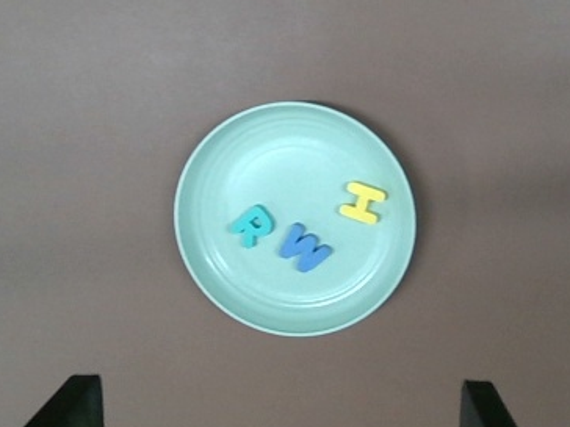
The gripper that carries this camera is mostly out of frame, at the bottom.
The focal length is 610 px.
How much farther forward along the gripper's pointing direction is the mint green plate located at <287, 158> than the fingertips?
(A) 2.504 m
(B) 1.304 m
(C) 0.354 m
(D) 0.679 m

(C) 0.354 m

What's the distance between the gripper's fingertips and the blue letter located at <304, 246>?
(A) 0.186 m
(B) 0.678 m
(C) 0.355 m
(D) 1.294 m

(C) 0.355 m

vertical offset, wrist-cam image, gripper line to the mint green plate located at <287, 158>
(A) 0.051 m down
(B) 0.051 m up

(B) 0.051 m up

